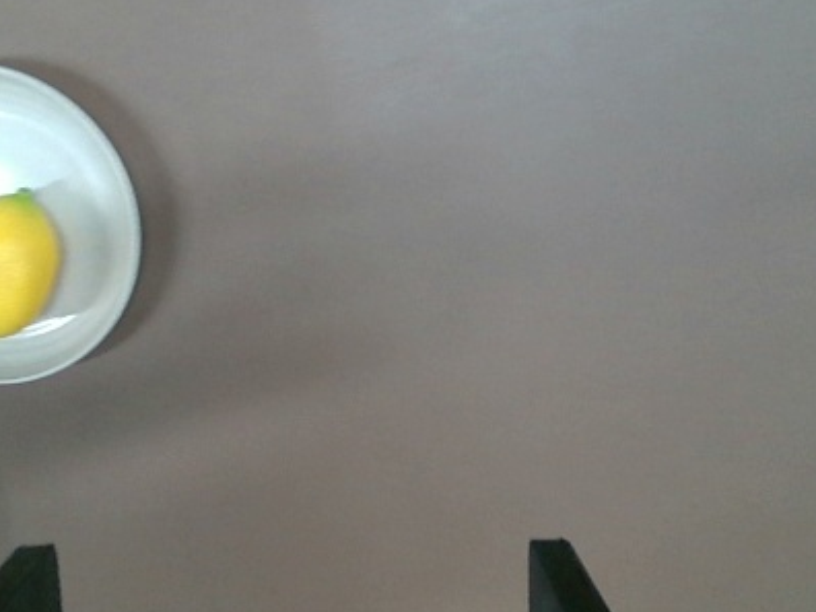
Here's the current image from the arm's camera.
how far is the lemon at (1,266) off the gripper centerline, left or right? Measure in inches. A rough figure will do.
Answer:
7 in to the left
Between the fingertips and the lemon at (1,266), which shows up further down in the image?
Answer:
the fingertips
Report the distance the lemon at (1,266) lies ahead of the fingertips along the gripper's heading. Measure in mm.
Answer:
287 mm
